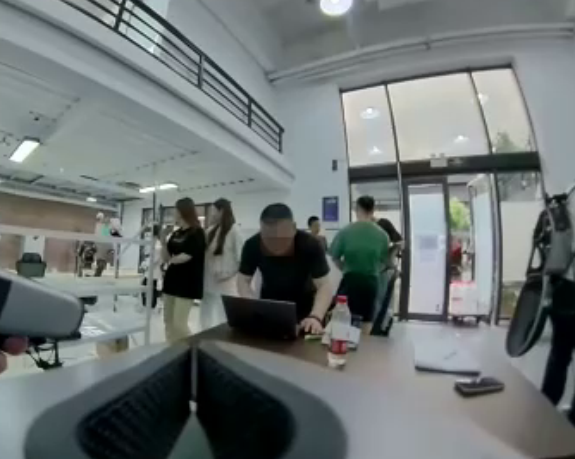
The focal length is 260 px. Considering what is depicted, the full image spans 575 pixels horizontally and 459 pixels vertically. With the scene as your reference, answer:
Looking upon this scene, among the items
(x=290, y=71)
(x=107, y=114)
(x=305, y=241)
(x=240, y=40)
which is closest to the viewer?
(x=305, y=241)

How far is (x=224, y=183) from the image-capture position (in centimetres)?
528.3

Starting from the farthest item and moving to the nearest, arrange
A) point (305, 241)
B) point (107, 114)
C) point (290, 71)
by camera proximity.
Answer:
1. point (290, 71)
2. point (107, 114)
3. point (305, 241)

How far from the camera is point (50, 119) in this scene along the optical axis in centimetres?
207.8

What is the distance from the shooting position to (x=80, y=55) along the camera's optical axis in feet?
4.12

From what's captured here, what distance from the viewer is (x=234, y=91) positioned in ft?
11.91

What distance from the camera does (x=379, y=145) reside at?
4.71 metres

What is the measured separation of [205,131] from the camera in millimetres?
2649

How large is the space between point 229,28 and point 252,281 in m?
4.19

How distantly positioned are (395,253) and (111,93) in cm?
245.2

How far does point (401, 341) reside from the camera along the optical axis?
44.17 inches

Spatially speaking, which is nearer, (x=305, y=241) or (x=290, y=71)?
(x=305, y=241)

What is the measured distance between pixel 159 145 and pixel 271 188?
7.563 ft

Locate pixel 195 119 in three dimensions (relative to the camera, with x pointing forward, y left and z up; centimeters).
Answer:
(248.3, 92.3, 118.2)

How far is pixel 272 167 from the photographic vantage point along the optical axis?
13.710 ft

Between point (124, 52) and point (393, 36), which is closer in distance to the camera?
point (124, 52)

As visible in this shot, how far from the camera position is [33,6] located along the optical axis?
79.9cm

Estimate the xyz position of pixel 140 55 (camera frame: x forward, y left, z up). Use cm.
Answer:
(170.4, 116.8, 153.2)

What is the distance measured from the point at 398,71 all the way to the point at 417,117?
3.021 feet

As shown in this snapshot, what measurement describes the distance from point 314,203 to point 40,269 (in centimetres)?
477.6

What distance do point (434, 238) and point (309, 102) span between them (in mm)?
3305

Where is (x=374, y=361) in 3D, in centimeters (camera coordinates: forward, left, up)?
(89.8, -32.2, -45.5)

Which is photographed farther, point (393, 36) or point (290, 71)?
point (290, 71)
